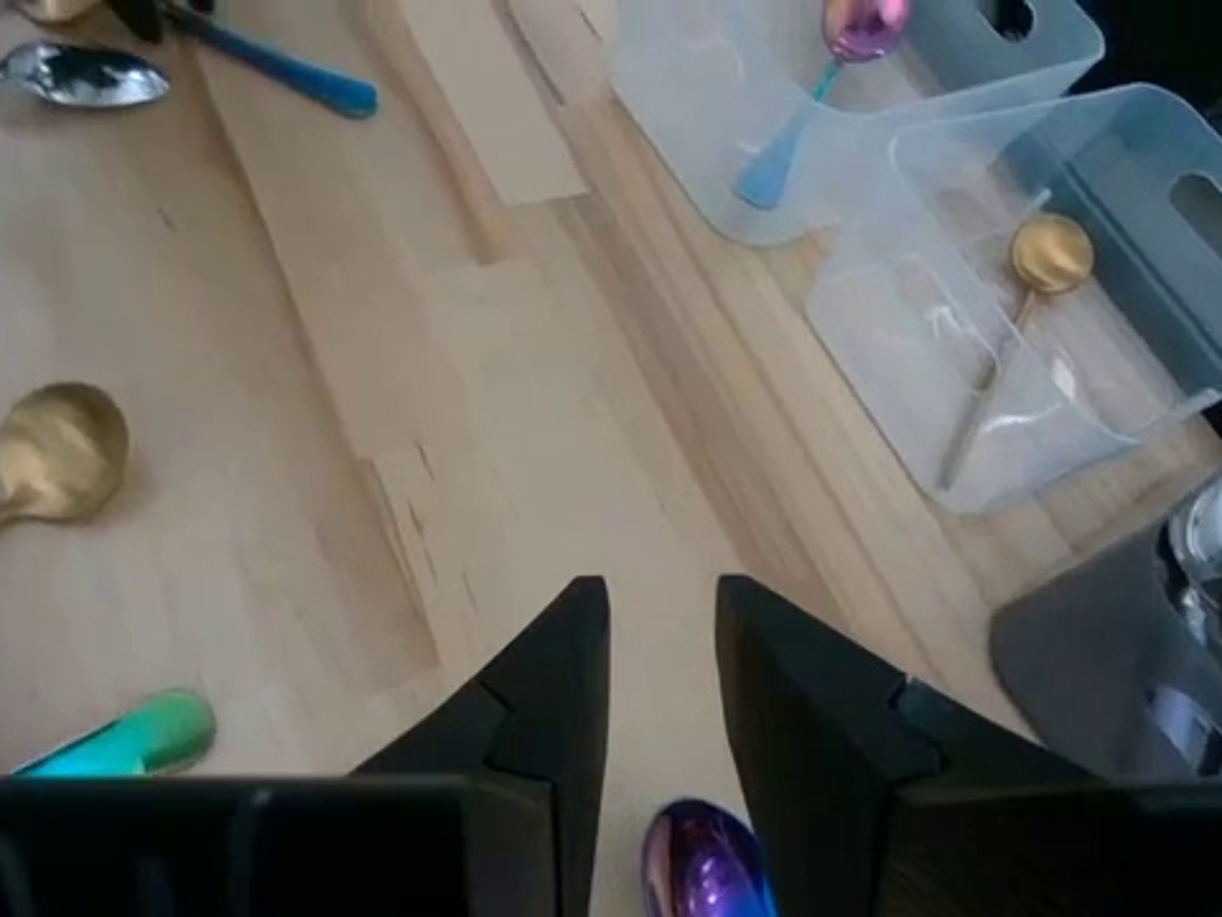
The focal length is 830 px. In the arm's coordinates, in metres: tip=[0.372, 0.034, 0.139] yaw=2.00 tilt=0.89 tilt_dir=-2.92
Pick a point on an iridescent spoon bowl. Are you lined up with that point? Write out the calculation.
Iridescent spoon bowl: at (709, 874)
Where the gripper would land, going straight down: (502, 776)
Offset right in the image ≈ 0.051 m
Offset up in the image ≈ -0.026 m
Image right, in the arm's axes = (cos(yaw), sin(yaw)) = (cos(2.00), sin(2.00)) = (-0.416, 0.909)
Image up, in the arm's axes = (-sin(yaw), cos(yaw)) = (-0.909, -0.416)
Move = offset right * image right + offset up * image up = 0.051 * (-0.416, 0.909) + (-0.026) * (-0.909, -0.416) = (0.002, 0.057) m
New position = tip + move = (0.372, 0.034) + (0.002, 0.057) = (0.374, 0.091) m
Distance to move = sqrt(0.002^2 + 0.057^2) = 0.057 m
Lined up (within 0.02 m)? 0.057 >= 0.02, so no
